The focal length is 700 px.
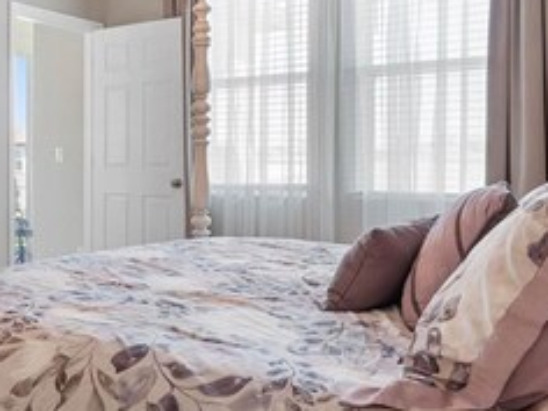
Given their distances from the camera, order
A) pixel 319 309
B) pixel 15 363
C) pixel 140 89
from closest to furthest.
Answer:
pixel 15 363
pixel 319 309
pixel 140 89

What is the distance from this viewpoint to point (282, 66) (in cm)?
440

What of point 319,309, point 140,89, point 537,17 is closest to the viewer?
point 319,309

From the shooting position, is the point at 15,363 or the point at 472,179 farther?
the point at 472,179

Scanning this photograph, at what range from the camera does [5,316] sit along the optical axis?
1.31 metres

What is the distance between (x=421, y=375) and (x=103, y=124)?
401 cm

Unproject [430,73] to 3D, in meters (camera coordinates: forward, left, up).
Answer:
(4.04, -0.79, 0.71)

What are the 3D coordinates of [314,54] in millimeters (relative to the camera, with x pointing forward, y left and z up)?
(4285, -210, 896)

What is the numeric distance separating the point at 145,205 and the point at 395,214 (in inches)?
60.8

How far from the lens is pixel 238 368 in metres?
1.12

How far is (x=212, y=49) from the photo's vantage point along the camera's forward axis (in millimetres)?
4596

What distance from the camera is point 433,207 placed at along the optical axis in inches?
159

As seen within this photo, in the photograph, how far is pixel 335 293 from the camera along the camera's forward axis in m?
1.67

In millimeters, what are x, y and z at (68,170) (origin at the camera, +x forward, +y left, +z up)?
(5522, 1683, 286)

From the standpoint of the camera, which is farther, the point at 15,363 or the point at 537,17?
the point at 537,17

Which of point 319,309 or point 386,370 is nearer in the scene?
point 386,370

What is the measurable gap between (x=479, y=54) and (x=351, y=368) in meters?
3.04

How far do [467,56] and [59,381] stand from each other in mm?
3286

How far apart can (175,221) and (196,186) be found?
105 centimetres

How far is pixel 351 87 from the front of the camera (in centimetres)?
422

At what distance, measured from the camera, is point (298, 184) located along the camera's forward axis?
4.35 metres

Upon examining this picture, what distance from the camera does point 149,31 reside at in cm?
452

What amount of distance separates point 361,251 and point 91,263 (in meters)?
0.79
